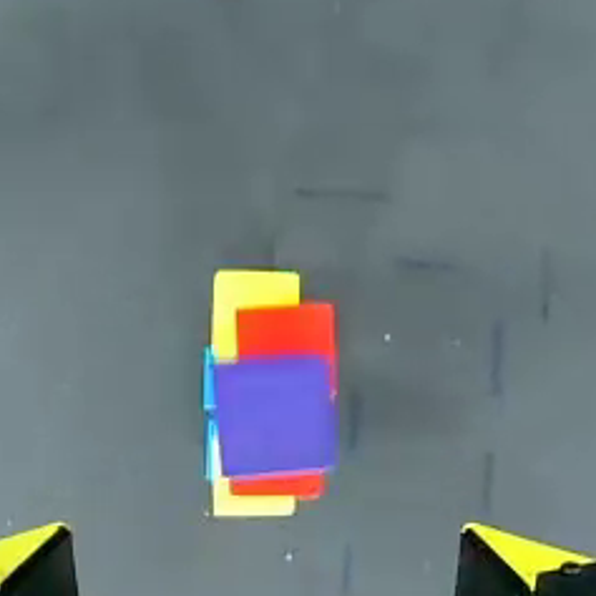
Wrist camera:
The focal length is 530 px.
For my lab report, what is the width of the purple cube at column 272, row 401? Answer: About 34 millimeters
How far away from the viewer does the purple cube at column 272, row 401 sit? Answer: About 156 millimeters
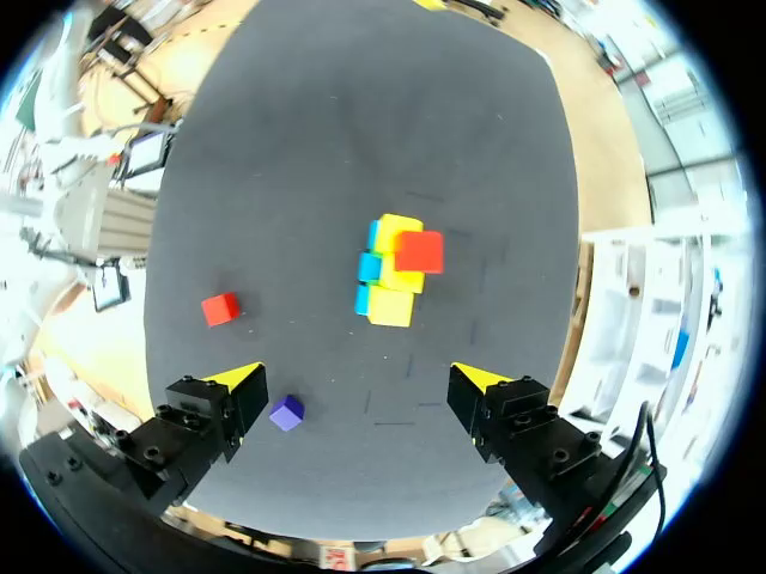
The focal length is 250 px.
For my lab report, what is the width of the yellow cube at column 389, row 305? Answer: About 36 millimeters
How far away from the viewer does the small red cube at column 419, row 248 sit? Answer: About 178 millimeters
